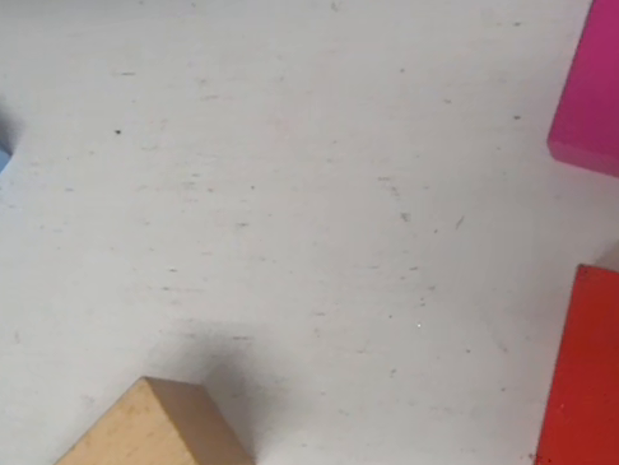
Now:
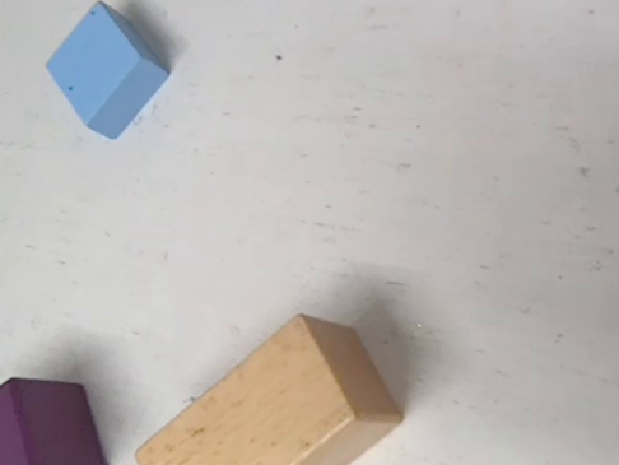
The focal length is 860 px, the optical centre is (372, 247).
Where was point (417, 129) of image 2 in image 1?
[250, 190]
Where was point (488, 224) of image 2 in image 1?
[321, 274]
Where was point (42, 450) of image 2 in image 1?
out of view
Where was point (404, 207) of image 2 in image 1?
[243, 264]
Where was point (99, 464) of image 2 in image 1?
out of view
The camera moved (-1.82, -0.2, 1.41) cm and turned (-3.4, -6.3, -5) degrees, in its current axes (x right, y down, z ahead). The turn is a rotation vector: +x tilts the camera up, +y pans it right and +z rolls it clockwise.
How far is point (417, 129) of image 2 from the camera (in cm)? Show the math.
Match in image 1: (250, 190)
Lens distortion: small, but non-square pixels can throw off triangulation
Depth ≈ 24.0 cm
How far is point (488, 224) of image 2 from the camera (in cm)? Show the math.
Match in image 1: (321, 274)
Lens distortion: small
Corrected for the turn = (321, 274) rotated by (3.4, 6.3, 5) degrees = (416, 223)
Parallax in x = 416 - 488 = -72 px
Pixels from centre = 416 - 372 = 44 px
Depth = (focal length * move right - pixels from centre * move ahead) / parallax = (860 * (-1.82) - 44 * 1.41) / (-72) = (-1565.2 - 62.04) / (-72) = -1627.24 / (-72) = 22.6 cm
